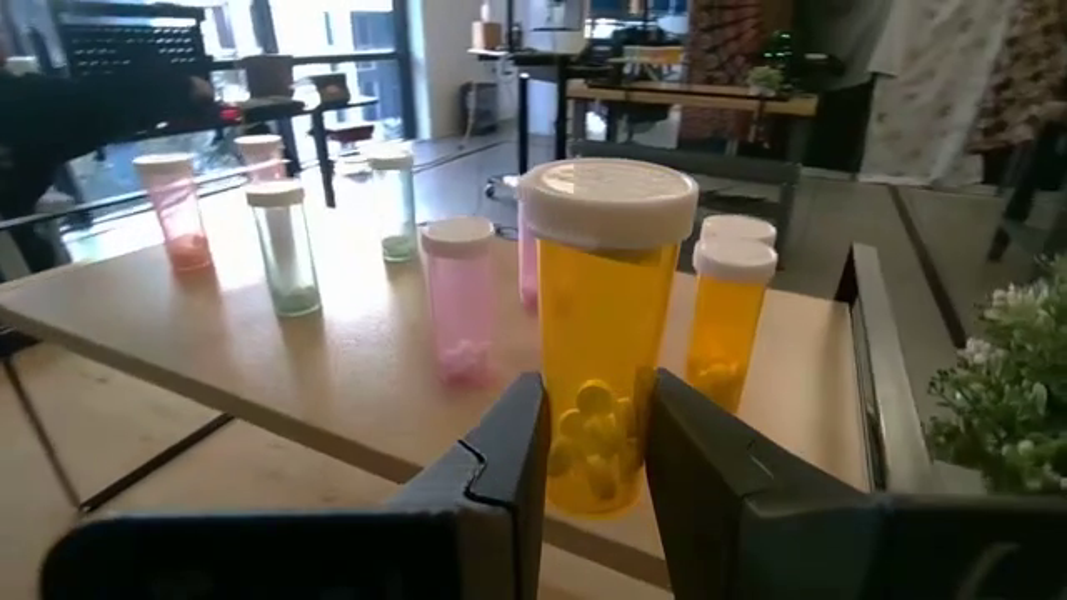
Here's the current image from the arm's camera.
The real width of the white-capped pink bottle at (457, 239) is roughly 2 cm.
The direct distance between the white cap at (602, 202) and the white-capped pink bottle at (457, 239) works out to 12 cm.
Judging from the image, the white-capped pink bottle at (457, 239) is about 6 cm long.
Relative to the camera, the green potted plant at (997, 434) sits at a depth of 22 cm.
